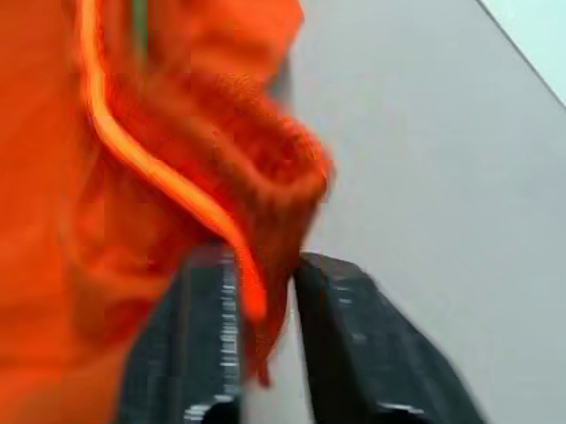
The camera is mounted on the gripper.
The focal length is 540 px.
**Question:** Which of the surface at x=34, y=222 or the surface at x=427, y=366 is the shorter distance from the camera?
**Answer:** The surface at x=427, y=366.

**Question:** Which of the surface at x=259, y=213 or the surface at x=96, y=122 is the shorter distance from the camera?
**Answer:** The surface at x=259, y=213.

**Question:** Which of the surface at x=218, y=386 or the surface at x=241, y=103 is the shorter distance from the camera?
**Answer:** The surface at x=218, y=386.

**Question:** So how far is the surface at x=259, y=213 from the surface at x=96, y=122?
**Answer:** Approx. 6.2 cm.

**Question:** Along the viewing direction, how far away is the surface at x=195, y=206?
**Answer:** Approx. 10.6 cm.

